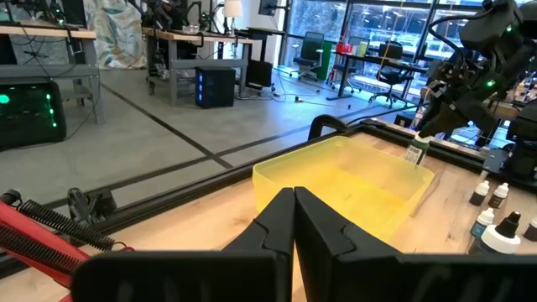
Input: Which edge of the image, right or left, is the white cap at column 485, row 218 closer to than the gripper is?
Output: right
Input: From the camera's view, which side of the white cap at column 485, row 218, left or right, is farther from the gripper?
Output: right
